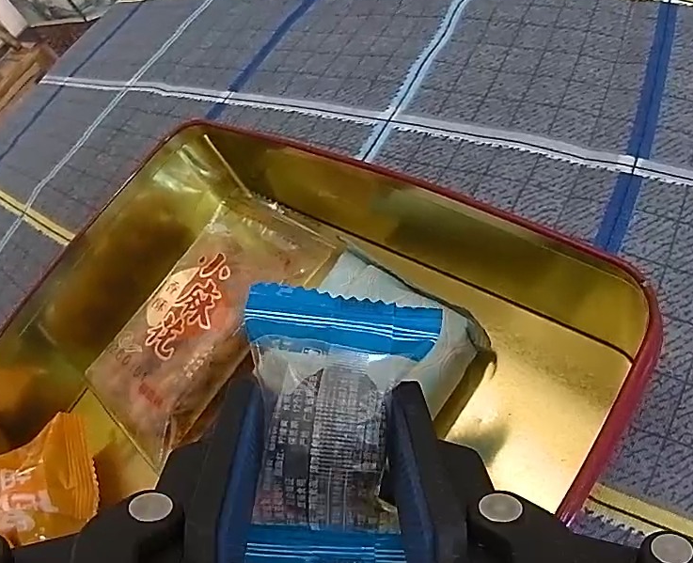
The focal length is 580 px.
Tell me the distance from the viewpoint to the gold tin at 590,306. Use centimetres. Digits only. 13.6
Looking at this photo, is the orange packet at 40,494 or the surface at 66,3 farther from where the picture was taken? surface at 66,3
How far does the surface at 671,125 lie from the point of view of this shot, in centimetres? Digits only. 18.2
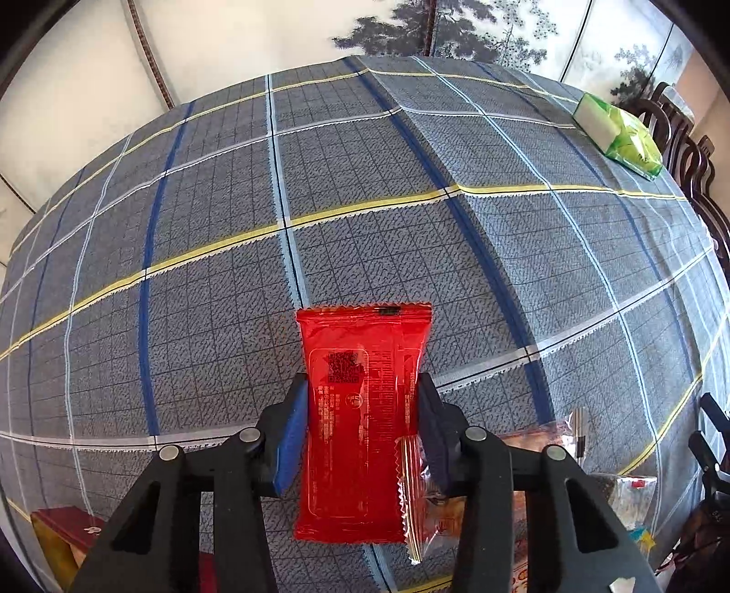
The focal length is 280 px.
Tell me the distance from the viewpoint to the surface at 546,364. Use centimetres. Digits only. 12.7
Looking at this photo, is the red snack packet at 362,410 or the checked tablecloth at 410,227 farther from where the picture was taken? checked tablecloth
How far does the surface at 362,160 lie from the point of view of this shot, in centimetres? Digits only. 18.0
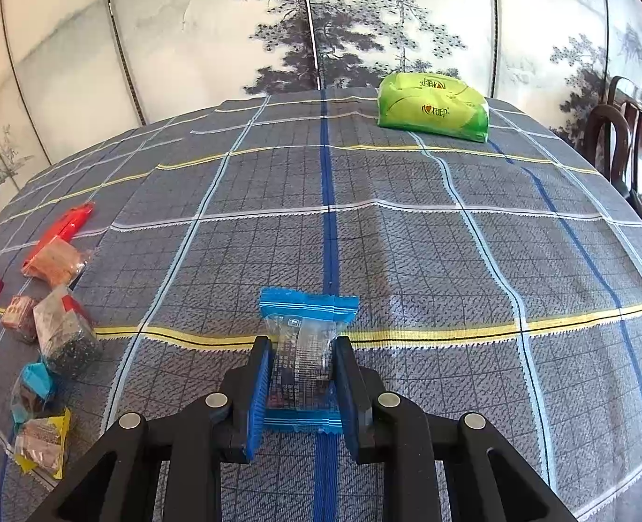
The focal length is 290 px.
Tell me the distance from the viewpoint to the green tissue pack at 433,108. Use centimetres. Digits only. 27.8
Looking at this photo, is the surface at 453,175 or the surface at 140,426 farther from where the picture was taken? surface at 453,175
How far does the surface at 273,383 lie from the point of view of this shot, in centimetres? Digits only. 10.6
